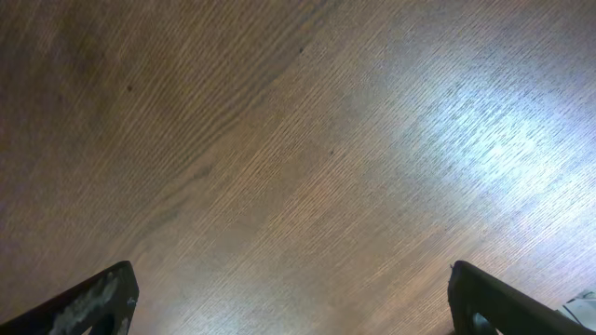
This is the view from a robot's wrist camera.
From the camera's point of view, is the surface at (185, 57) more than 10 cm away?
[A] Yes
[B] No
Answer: A
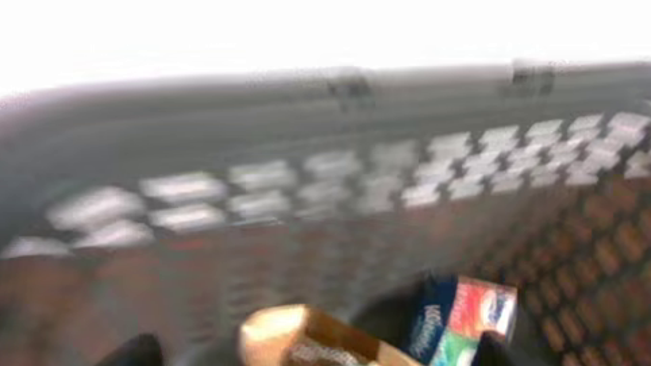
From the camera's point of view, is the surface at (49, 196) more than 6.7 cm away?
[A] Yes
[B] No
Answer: A
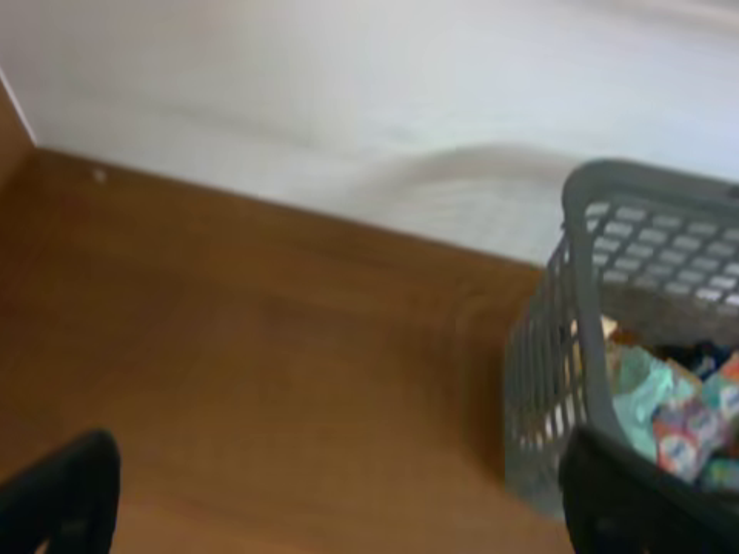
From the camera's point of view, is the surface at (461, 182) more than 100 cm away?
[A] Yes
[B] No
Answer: B
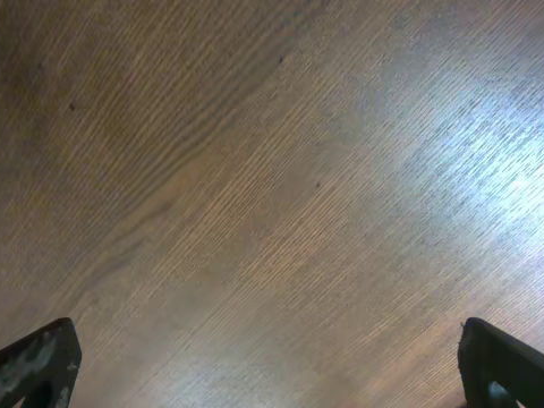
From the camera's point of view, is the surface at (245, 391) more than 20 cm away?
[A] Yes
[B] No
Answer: A
